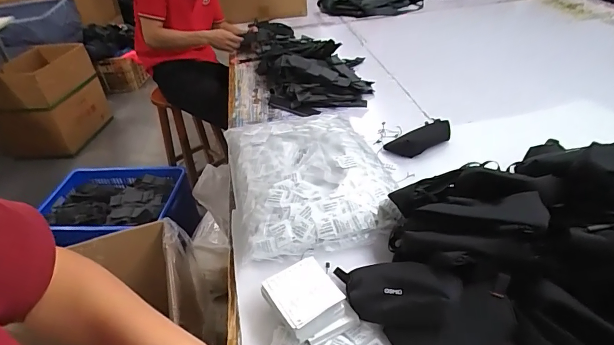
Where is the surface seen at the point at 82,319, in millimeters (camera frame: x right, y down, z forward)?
(-175, 114, 291)

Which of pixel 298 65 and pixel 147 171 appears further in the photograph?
pixel 147 171

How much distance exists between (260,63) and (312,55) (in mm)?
321

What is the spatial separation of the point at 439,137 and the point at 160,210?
3.751ft

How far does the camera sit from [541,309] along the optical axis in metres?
0.55

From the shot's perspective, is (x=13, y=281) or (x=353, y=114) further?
(x=353, y=114)

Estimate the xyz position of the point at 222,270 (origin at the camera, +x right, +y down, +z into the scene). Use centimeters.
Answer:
(-31.7, 36.8, 143.1)

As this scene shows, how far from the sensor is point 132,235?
107.5cm

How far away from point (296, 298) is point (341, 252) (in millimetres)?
170

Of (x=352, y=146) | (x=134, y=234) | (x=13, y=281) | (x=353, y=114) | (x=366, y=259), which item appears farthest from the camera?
(x=353, y=114)

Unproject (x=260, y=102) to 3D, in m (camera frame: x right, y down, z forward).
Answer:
(-0.168, -0.249, 1.368)

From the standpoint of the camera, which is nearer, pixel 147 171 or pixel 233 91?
pixel 233 91

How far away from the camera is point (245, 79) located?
152.7cm

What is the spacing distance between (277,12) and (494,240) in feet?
8.16

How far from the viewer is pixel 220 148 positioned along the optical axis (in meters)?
2.22

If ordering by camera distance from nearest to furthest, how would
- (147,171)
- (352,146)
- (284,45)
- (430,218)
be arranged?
1. (430,218)
2. (352,146)
3. (284,45)
4. (147,171)

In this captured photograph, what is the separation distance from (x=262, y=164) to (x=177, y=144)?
1.29 meters

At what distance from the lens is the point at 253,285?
68.8 cm

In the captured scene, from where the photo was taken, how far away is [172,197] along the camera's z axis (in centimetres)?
182.0

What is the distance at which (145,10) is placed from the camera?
1.61 metres

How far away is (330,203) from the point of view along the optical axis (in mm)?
769

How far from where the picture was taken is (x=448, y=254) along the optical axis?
1.977 feet

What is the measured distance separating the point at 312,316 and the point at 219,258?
0.92 meters
